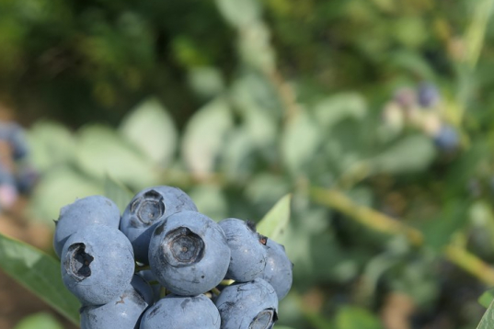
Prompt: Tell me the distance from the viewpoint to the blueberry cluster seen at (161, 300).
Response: Roughly 0.198 m from the viewpoint.

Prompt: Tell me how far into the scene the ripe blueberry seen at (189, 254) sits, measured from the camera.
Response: Depth: 0.193 m.

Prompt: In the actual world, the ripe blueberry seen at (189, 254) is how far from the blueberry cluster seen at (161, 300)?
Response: roughly 0.012 m

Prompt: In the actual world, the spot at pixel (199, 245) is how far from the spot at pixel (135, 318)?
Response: That's roughly 0.024 m.

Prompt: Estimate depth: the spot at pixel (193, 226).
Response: The camera is 0.192 m from the spot at pixel (193, 226).

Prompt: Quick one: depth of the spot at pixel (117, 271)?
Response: I'd estimate 0.196 m.

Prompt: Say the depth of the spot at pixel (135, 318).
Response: About 0.205 m from the camera.

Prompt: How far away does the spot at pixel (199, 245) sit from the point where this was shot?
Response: 0.192 m from the camera.

